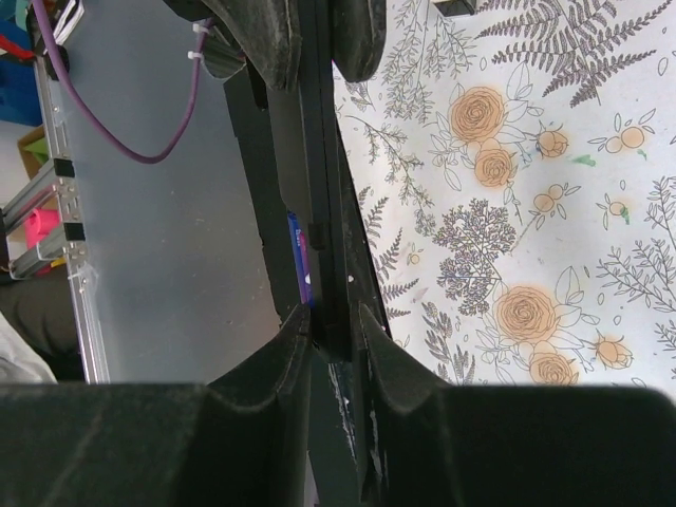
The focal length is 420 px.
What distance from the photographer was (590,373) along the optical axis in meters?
0.266

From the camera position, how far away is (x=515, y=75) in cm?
28.4

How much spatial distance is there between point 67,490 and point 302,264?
0.354 ft

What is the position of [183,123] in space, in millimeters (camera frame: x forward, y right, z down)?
(481, -181, -157)

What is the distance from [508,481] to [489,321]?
290mm

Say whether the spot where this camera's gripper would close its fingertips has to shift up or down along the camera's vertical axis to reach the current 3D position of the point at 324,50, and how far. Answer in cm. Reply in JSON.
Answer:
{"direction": "up", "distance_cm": 6.5}

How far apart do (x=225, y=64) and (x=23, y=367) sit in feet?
2.153

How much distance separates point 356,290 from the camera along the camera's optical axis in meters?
0.372

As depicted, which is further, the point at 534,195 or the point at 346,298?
the point at 534,195

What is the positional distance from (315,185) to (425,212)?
0.773 feet

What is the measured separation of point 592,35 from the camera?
25.7 centimetres

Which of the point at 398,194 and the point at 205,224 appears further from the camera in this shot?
the point at 205,224

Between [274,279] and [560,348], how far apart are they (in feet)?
0.861

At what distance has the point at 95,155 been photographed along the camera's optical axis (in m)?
0.631

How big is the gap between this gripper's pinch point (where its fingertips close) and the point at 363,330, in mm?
33

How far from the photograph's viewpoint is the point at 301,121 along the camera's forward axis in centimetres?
9.6

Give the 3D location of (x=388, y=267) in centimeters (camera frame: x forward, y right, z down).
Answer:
(34.7, 4.2, 0.8)

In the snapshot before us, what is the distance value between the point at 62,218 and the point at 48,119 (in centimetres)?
19.6

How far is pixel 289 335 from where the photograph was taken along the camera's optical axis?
0.109 meters

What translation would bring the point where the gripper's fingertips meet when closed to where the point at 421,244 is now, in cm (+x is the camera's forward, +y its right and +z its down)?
(18.0, 6.7, -3.0)

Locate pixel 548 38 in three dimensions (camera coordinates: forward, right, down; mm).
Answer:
(271, 139, -145)

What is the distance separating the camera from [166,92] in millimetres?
515

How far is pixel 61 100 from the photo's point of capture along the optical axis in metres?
0.690

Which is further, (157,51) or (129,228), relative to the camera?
(129,228)

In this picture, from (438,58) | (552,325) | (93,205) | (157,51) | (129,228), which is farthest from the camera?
(93,205)

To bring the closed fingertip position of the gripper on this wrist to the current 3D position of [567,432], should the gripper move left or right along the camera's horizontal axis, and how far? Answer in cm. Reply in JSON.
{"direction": "right", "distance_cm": 1.9}

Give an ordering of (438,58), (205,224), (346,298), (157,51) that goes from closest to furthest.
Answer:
(346,298) < (438,58) < (205,224) < (157,51)
